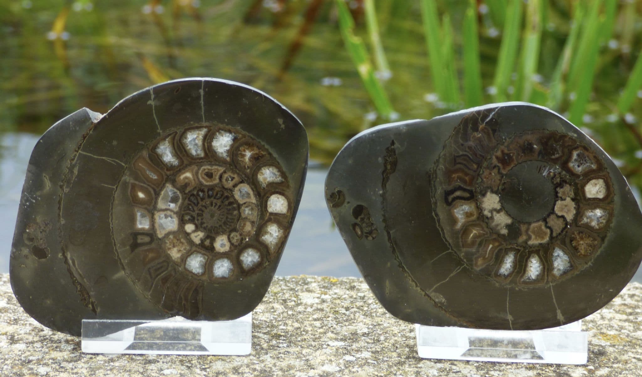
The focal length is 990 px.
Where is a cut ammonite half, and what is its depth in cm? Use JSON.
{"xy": [158, 206], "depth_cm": 25.3}
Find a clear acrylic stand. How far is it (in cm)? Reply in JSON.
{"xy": [504, 345], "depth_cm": 26.1}
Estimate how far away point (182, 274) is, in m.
0.257
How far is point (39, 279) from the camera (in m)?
0.255
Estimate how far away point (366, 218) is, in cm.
25.3
